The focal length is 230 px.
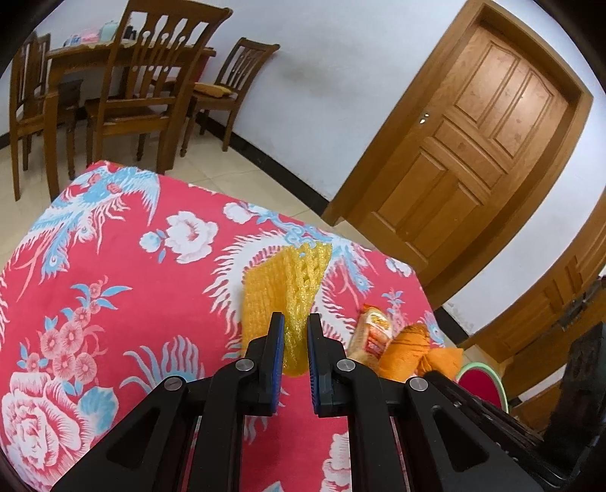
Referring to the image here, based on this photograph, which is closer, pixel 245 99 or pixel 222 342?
pixel 222 342

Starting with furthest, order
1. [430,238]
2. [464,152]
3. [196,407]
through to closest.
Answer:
[430,238], [464,152], [196,407]

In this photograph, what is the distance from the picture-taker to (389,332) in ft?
0.78

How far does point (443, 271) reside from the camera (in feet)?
4.53

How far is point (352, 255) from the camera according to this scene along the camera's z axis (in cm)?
34.3

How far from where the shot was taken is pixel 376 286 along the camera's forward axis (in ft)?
1.05

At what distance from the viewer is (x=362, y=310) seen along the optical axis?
0.27m

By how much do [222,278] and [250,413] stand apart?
6.31 inches

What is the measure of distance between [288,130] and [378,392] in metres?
1.63

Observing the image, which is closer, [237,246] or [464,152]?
[237,246]

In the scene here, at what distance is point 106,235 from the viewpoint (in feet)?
0.56

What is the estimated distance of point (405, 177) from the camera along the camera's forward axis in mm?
1325

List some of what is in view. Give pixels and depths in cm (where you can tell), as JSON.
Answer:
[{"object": "wooden door", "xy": [473, 125], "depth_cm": 93.9}, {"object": "yellow foam fruit net", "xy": [291, 280]}, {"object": "packet", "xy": [373, 329], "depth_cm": 22.6}, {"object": "basin", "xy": [481, 382], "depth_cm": 34.8}, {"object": "red flowered tablecloth", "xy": [113, 265], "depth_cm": 15.9}]

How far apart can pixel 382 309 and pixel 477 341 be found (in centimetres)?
151.8

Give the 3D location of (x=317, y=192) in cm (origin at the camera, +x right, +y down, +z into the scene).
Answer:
(12.8, -44.0, 148.9)

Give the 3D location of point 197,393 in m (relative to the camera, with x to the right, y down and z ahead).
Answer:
(-0.034, 0.045, 0.065)

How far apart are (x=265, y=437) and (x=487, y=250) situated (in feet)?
4.62

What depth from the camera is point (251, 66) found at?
1192 mm
